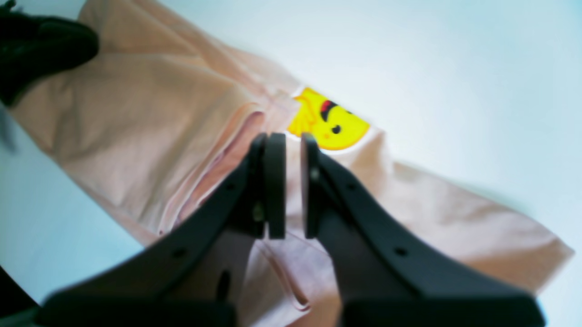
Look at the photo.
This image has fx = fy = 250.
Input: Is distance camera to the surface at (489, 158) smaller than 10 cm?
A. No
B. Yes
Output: A. No
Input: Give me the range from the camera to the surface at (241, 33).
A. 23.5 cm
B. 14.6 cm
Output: A. 23.5 cm
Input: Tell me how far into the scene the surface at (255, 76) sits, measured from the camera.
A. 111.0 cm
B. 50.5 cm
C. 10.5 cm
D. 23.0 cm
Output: D. 23.0 cm
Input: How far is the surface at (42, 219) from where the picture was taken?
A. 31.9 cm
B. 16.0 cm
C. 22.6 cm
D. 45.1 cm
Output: C. 22.6 cm
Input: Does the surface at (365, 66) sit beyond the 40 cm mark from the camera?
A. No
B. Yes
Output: A. No
